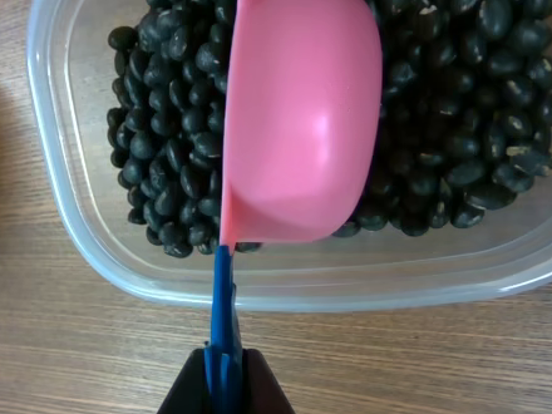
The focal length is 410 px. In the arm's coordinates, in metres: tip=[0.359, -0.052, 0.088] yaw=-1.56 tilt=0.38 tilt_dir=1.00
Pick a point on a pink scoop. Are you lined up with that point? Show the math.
Pink scoop: pixel (305, 64)
Where the gripper would land: (297, 249)
Gap right in the picture ≈ 0.011 m
Gap up in the picture ≈ 0.070 m
Picture right, in the arm's axes = (cos(yaw), sin(yaw)) = (cos(-1.56), sin(-1.56)) = (0.011, -1.000)
Picture up, in the arm's axes = (-sin(yaw), cos(yaw)) = (1.000, 0.011)
Move = gap right × picture right + gap up × picture up = 0.011 × (0.011, -1.000) + 0.070 × (1.000, 0.011) = (0.070, -0.010) m
Target = tip + move = (0.359, -0.052) + (0.070, -0.010) = (0.429, -0.062) m
Distance to move = √(0.070² + (-0.010)²) = 0.071 m
Lined up (within 0.02 m)? 0.071 ≥ 0.02, so no
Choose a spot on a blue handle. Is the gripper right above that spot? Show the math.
Blue handle: pixel (225, 350)
Where the gripper would land: (297, 249)
Gap right in the picture ≈ 0.003 m
Gap up in the picture ≈ 0.013 m, after correcting for the viewing angle (in raw pixels, the point is below the landing spot)
Picture right, in the arm's axes = (cos(yaw), sin(yaw)) = (cos(-1.56), sin(-1.56)) = (0.011, -1.000)
Picture up, in the arm's axes = (-sin(yaw), cos(yaw)) = (1.000, 0.011)
Move = gap right × picture right + gap up × picture up = 0.003 × (0.011, -1.000) + 0.013 × (1.000, 0.011) = (0.013, -0.003) m
Target = tip + move = (0.359, -0.052) + (0.013, -0.003) = (0.372, -0.055) m
Distance to move = √(0.013² + (-0.003)²) = 0.013 m
Lined up (within 0.02 m)? 0.013 < 0.02, so yes
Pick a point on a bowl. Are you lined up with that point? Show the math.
Bowl: pixel (380, 270)
Where the gripper would land: (297, 249)
Gap right in the picture ≈ 0.036 m
Gap up in the picture ≈ -0.005 m
Picture right, in the arm's axes = (cos(yaw), sin(yaw)) = (cos(-1.56), sin(-1.56)) = (0.011, -1.000)
Picture up, in the arm's axes = (-sin(yaw), cos(yaw)) = (1.000, 0.011)
Move = gap right × picture right + gap up × picture up = 0.036 × (0.011, -1.000) + (-0.005) × (1.000, 0.011) = (-0.005, -0.036) m
Target = tip + move = (0.359, -0.052) + (-0.005, -0.036) = (0.354, -0.088) m
Distance to move = √((-0.005)² + (-0.036)²) = 0.036 m
Lined up (within 0.02 m)? 0.036 ≥ 0.02, so no
